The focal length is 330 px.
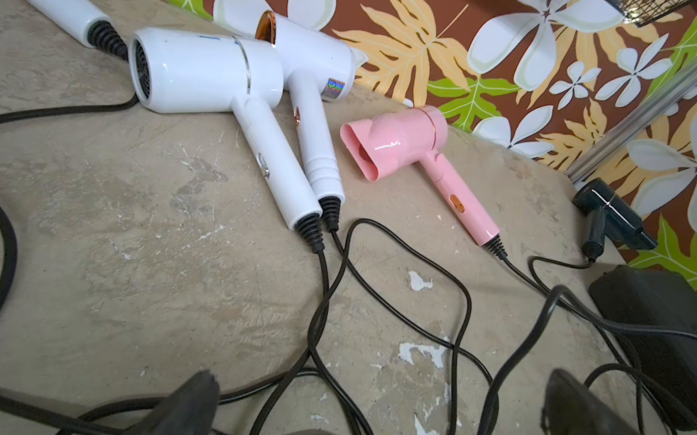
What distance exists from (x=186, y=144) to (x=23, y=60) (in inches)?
5.17

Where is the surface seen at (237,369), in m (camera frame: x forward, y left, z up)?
(0.231, 0.070, -0.092)

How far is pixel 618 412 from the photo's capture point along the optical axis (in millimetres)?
360

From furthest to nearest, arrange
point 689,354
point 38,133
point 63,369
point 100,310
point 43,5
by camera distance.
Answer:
point 689,354 > point 43,5 > point 38,133 > point 100,310 > point 63,369

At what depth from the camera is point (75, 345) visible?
206 millimetres

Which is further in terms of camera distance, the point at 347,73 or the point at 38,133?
the point at 347,73

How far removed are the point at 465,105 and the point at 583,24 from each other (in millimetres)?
232

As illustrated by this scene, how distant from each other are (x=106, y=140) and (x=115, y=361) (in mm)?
165

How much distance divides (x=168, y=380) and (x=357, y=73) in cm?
49.5

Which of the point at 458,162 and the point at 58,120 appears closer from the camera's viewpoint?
the point at 58,120

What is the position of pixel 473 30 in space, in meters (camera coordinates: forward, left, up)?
(0.524, -0.209, 0.293)

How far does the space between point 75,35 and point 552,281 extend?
0.598m

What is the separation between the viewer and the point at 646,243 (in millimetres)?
597

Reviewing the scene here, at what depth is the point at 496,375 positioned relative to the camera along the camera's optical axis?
0.958 ft

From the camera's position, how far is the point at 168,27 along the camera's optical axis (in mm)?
403

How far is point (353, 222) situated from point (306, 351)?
0.451 feet

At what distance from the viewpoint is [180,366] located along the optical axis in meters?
0.220

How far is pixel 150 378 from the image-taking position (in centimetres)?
21.1

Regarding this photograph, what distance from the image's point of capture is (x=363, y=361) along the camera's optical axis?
26.8cm

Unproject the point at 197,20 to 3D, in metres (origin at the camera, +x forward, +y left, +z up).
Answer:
(0.437, 0.188, 0.235)

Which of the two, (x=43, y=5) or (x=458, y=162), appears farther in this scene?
(x=458, y=162)

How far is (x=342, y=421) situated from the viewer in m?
0.239

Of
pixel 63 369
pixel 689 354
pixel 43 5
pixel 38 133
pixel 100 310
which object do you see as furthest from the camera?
pixel 689 354
